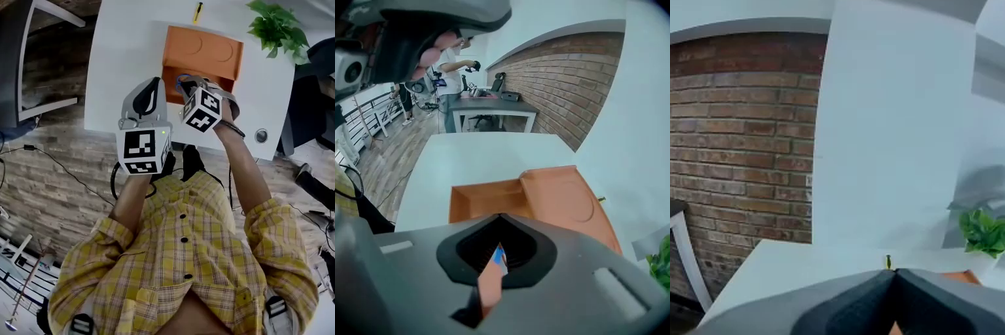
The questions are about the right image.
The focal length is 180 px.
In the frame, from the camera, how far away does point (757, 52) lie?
66.0cm

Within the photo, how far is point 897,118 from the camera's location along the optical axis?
0.457 m

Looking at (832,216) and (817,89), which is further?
(817,89)

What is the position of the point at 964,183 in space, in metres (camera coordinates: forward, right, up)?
(0.640, 0.526, -0.064)

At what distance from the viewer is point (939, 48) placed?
0.409 meters

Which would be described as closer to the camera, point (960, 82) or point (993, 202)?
point (960, 82)

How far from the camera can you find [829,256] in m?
0.491

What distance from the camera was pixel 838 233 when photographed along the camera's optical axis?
53.0 cm

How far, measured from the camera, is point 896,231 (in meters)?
0.506

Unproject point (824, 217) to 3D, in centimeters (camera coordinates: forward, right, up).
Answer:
(52.7, -4.0, -14.4)

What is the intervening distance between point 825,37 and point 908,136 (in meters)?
0.480

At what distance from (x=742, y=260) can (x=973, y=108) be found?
1.248 metres

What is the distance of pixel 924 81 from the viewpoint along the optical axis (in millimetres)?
431

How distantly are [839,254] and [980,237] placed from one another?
1.304ft

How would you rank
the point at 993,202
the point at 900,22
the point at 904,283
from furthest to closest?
the point at 993,202 → the point at 900,22 → the point at 904,283

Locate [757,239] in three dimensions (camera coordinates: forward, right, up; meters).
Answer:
(0.804, -0.368, -0.312)

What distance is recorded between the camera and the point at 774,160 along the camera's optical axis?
730mm

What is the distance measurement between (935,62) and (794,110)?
1.634ft

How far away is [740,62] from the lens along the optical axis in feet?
2.212

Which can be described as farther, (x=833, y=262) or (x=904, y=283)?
(x=833, y=262)

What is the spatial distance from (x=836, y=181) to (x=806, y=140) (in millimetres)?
264

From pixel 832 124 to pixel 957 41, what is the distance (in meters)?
0.429

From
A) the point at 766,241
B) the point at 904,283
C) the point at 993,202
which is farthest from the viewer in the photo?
the point at 993,202
